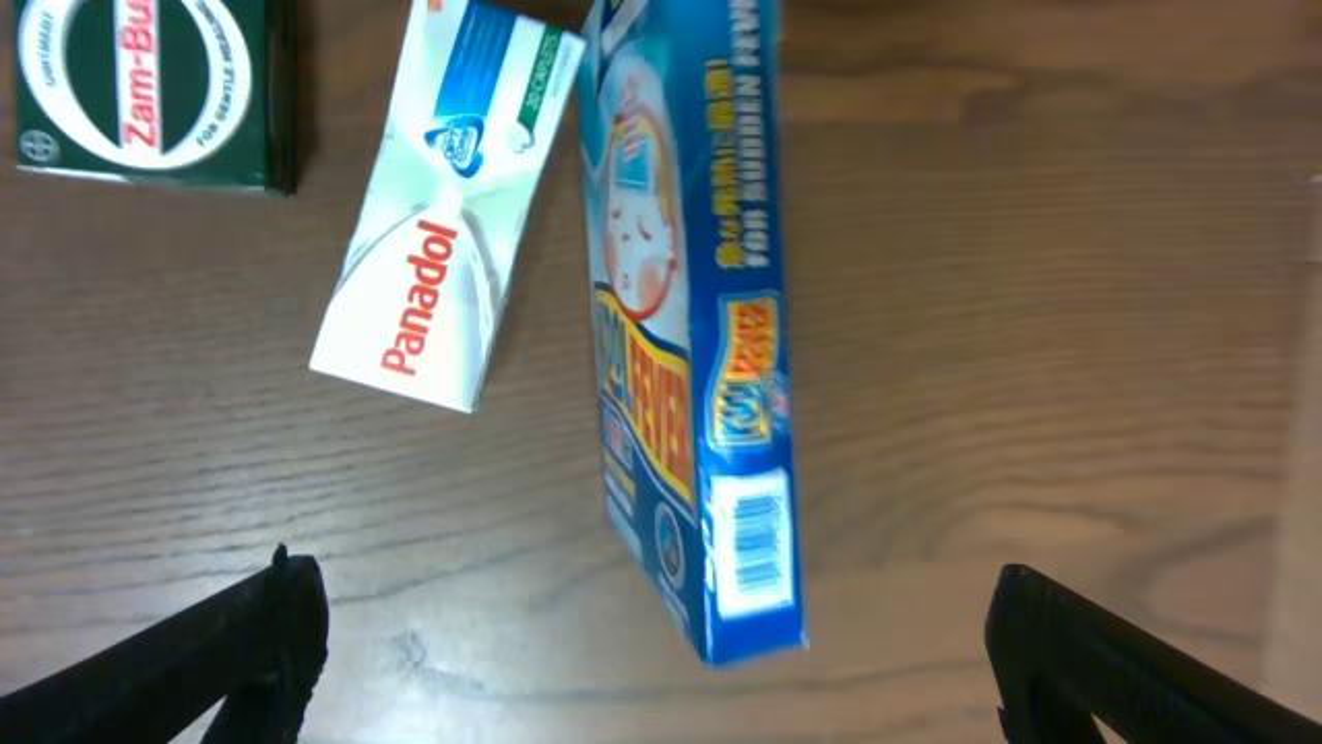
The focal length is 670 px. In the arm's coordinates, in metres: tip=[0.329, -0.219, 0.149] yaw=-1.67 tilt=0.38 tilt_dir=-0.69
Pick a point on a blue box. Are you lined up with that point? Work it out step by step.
Blue box: at (676, 73)
Going straight down, the gripper lands at: (564, 417)
Error right in the picture ≈ 0.016 m
Error up in the picture ≈ 0.091 m
Picture right, in the arm's axes = (cos(yaw), sin(yaw)) = (cos(-1.67), sin(-1.67)) = (-0.099, -0.995)
Picture up, in the arm's axes = (-sin(yaw), cos(yaw)) = (0.995, -0.099)
Move = error right * picture right + error up * picture up = 0.016 * (-0.099, -0.995) + 0.091 * (0.995, -0.099) = (0.089, -0.025) m
New position = tip + move = (0.329, -0.219) + (0.089, -0.025) = (0.418, -0.244) m
Length of the move = sqrt(0.089^2 + (-0.025)^2) = 0.092 m
Lined up (within 0.02 m)? 0.092 >= 0.02, so no
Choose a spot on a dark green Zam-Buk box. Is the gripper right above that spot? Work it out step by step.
Dark green Zam-Buk box: at (153, 75)
Going straight down, the gripper lands at: (564, 417)
Error right in the picture ≈ -0.115 m
Error up in the picture ≈ 0.106 m
Picture right, in the arm's axes = (cos(yaw), sin(yaw)) = (cos(-1.67), sin(-1.67)) = (-0.099, -0.995)
Picture up, in the arm's axes = (-sin(yaw), cos(yaw)) = (0.995, -0.099)
Move = error right * picture right + error up * picture up = -0.115 * (-0.099, -0.995) + 0.106 * (0.995, -0.099) = (0.117, 0.104) m
New position = tip + move = (0.329, -0.219) + (0.117, 0.104) = (0.446, -0.115) m
Length of the move = sqrt(0.117^2 + 0.104^2) = 0.157 m
Lined up (within 0.02 m)? 0.157 >= 0.02, so no
